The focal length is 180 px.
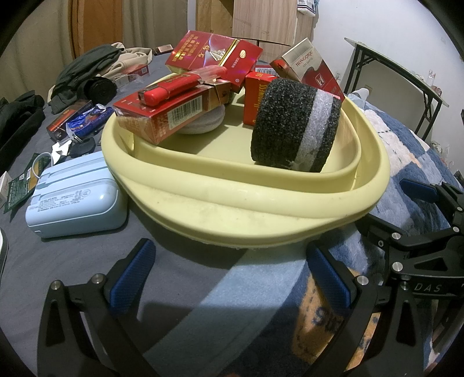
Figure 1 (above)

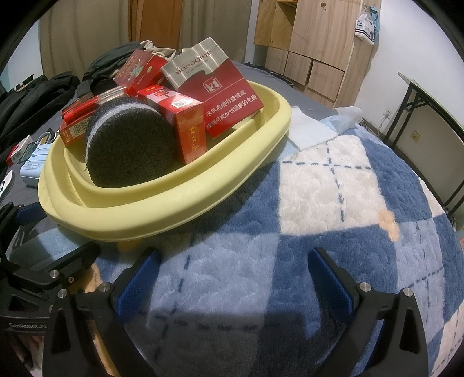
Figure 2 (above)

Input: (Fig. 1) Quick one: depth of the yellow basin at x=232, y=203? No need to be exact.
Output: From where the picture was taken, the yellow basin at x=232, y=203 is about 3in away.
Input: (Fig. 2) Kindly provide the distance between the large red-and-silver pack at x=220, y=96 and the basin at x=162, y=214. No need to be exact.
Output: As the crow flies, the large red-and-silver pack at x=220, y=96 to the basin at x=162, y=214 is 6in.
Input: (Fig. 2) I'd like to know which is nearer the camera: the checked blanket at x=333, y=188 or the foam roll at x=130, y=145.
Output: In the comparison between the checked blanket at x=333, y=188 and the foam roll at x=130, y=145, the closer to the camera is the foam roll.
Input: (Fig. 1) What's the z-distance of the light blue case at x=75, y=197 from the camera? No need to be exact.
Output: The light blue case at x=75, y=197 appears at a camera distance of 4in.
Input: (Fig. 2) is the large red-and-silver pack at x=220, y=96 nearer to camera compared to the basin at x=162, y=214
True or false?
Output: False.
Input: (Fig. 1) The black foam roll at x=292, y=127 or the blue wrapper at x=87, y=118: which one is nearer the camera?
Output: Checking the black foam roll at x=292, y=127 against the blue wrapper at x=87, y=118, the one with less depth is the black foam roll.
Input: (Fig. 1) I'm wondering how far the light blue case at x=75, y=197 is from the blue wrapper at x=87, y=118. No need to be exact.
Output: The blue wrapper at x=87, y=118 and the light blue case at x=75, y=197 sit about 7in from each other.
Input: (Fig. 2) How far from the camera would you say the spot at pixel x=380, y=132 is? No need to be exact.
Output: The spot at pixel x=380, y=132 sits 51in from the camera.
